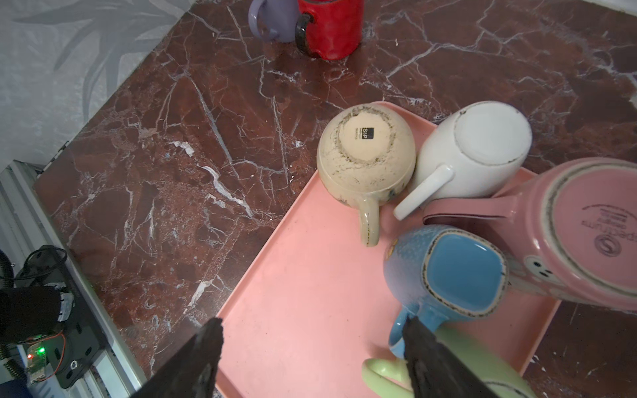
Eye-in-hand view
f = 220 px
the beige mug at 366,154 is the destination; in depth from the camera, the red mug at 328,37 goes closer
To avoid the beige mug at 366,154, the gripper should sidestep left.
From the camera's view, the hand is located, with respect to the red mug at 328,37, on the left.
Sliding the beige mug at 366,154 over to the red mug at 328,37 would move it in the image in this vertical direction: up.
